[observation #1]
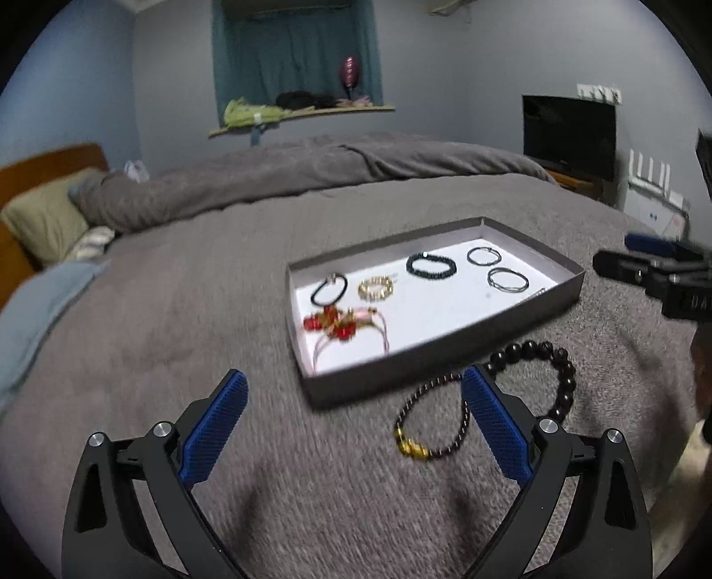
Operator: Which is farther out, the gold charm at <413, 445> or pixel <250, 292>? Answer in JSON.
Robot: {"answer": "pixel <250, 292>"}
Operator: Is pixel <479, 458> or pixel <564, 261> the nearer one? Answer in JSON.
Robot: {"answer": "pixel <479, 458>"}
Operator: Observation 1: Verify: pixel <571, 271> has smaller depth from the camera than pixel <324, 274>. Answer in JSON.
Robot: {"answer": true}
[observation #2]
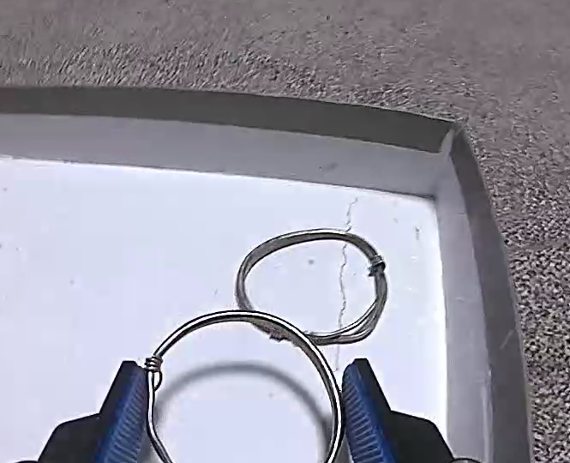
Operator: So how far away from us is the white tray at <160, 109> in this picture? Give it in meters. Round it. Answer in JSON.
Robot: {"answer_m": 0.20}
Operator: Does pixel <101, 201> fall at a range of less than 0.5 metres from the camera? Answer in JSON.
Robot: {"answer": true}
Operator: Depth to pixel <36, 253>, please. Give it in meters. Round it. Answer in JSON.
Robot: {"answer_m": 0.18}
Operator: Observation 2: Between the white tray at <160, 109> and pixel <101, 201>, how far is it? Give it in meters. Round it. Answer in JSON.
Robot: {"answer_m": 0.04}
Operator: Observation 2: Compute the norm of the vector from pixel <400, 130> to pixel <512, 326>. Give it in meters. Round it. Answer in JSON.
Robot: {"answer_m": 0.09}
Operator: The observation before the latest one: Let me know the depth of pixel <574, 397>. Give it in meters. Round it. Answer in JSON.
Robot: {"answer_m": 0.14}
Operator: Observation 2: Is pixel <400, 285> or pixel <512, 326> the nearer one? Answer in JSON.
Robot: {"answer": "pixel <512, 326>"}
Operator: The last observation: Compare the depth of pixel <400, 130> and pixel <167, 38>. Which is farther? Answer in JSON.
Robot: {"answer": "pixel <167, 38>"}
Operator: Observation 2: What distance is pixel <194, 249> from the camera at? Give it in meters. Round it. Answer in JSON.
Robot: {"answer_m": 0.18}
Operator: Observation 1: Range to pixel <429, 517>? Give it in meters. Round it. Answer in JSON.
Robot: {"answer_m": 0.10}
